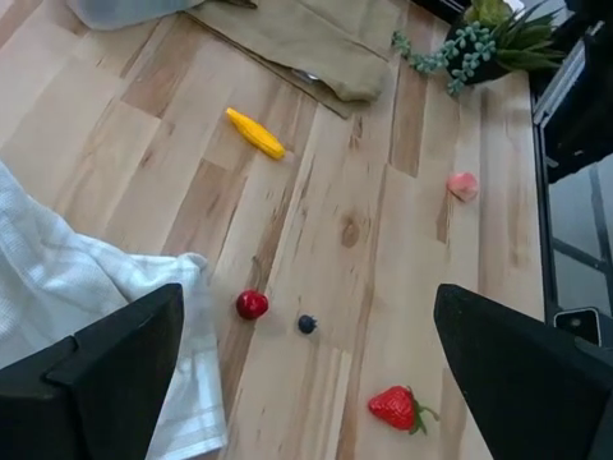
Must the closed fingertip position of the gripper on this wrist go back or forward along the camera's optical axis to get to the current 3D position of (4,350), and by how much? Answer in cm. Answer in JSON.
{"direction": "forward", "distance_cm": 10.4}

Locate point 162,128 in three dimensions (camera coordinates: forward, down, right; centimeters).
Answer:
(34.8, -8.7, -12.3)

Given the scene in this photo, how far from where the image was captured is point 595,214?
2.289 meters

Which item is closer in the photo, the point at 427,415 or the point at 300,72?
the point at 427,415

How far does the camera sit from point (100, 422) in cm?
6.3

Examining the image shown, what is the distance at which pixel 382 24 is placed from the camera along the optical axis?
536mm

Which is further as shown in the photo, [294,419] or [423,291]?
[423,291]

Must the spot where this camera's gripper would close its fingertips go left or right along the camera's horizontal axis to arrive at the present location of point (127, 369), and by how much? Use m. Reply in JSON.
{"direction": "left", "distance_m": 0.035}

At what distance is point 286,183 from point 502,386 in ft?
1.030

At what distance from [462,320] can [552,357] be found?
2.6cm

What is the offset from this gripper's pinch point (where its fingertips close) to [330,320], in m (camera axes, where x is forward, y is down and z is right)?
(0.240, 0.056, 0.016)

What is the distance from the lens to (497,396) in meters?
0.085

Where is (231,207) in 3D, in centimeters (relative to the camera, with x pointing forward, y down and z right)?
(34.9, -1.9, -6.4)

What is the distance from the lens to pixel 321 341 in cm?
33.9

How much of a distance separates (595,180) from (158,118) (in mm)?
2716

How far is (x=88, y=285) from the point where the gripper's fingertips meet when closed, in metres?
0.180

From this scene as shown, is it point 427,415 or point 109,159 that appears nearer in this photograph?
point 109,159

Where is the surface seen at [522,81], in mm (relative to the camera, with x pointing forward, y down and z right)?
(644, -225, 326)

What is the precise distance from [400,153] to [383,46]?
0.501 ft

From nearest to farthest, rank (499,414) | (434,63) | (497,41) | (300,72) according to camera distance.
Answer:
1. (499,414)
2. (300,72)
3. (497,41)
4. (434,63)

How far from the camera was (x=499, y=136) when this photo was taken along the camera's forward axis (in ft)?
1.844

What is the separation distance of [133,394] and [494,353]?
7.1 cm

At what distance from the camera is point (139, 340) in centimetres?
7.6

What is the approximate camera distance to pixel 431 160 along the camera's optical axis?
484 mm

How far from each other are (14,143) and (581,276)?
7.601ft

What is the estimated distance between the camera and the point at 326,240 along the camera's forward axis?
0.379m

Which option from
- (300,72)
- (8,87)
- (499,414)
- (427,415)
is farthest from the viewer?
(300,72)
